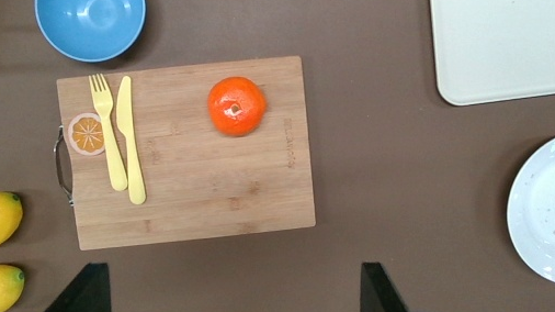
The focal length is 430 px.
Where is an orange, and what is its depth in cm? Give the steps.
Position in the image: (236, 103)
Endpoints: (228, 78), (246, 133)
Size in the image = √((246 - 228)² + (133 - 78)²) = 58 px
True size ≈ 7.0 cm
Distance from the camera = focal length · true size / size in the image = 430 · 7.0 / 58 = 51.9 cm
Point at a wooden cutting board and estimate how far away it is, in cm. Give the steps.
Position in the image: (214, 184)
Endpoints: (71, 164), (308, 141)
Size in the image = √((308 - 71)² + (164 - 141)²) = 238 px
True size ≈ 32.2 cm
Distance from the camera = focal length · true size / size in the image = 430 · 32.2 / 238 = 58.2 cm
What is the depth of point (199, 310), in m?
0.605
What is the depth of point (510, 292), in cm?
62.2
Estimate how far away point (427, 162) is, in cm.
60.3
